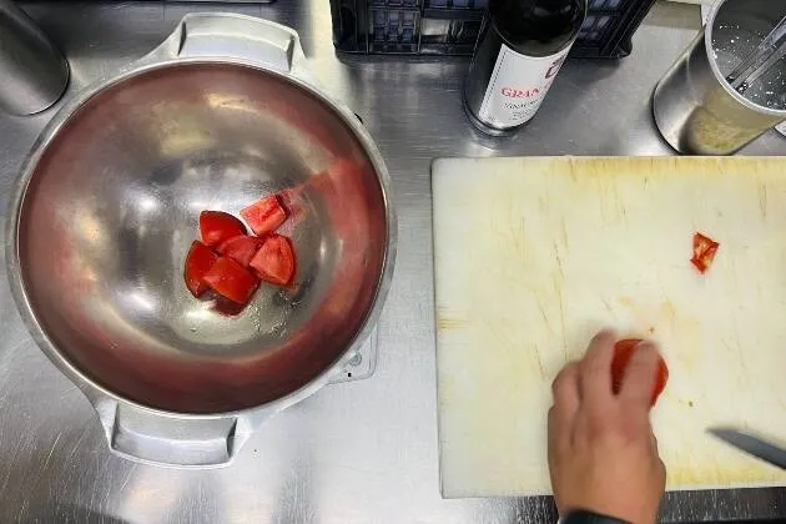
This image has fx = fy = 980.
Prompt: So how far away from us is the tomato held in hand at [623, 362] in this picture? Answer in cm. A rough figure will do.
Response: 80 centimetres

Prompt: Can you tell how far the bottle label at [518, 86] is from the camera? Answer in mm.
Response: 755 millimetres

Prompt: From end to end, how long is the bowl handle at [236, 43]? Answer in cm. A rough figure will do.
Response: 10 centimetres

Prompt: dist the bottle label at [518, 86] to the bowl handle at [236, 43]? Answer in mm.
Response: 217 millimetres

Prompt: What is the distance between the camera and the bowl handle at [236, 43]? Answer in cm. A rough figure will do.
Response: 73 centimetres

